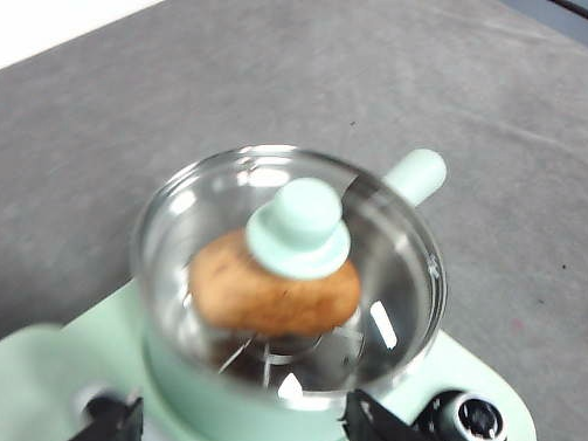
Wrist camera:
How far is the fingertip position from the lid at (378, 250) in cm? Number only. 20.3
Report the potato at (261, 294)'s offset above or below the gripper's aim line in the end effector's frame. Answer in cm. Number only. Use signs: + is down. 3.0
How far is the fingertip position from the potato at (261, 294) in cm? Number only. 14.8
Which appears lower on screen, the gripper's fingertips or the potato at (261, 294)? the gripper's fingertips
